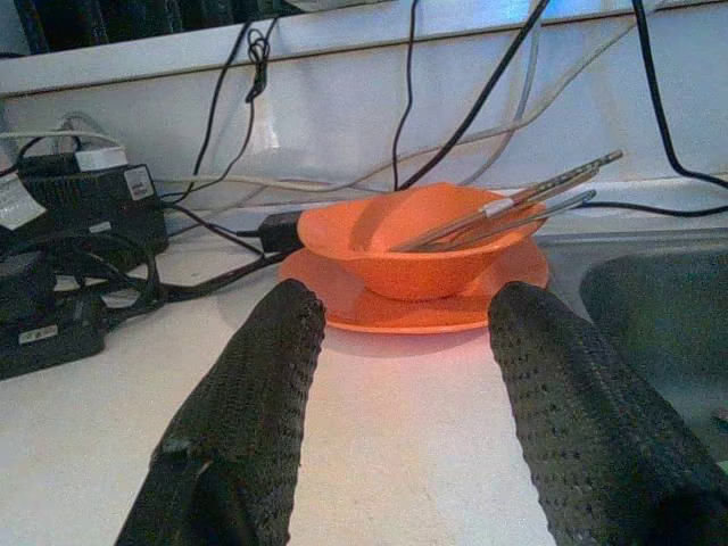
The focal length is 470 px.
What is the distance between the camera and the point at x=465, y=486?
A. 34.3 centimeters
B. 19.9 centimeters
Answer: B.
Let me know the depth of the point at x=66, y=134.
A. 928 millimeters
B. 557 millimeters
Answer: B.
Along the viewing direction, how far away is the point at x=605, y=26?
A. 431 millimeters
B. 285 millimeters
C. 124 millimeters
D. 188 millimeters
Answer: A.
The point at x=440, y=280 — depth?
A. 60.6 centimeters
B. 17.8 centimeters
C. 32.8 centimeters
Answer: C.
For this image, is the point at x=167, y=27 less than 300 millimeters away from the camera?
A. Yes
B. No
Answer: B.
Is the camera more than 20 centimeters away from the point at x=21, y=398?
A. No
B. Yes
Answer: B.
